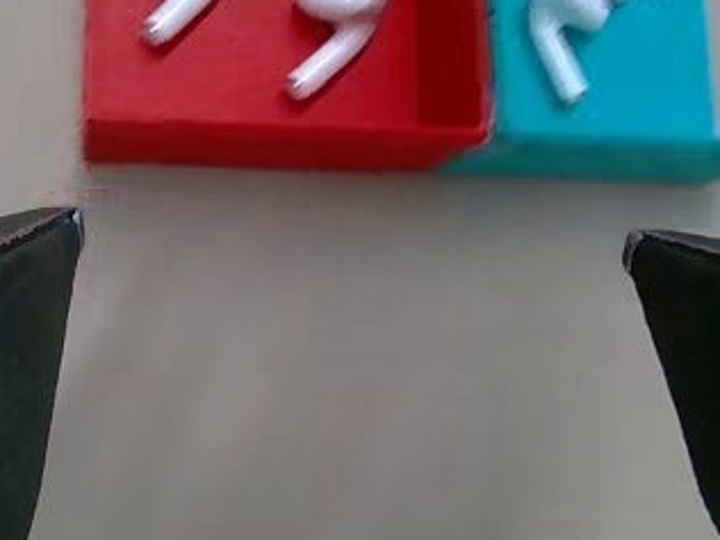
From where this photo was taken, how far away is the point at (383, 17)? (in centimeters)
approx. 18.9 cm
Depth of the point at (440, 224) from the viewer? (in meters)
approx. 0.189 m
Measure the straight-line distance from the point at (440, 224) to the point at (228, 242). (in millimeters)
approx. 44 mm
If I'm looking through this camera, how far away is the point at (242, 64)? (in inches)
approx. 7.1 in
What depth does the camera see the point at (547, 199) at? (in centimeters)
approx. 19.7 cm
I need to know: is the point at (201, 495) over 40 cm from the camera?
nope
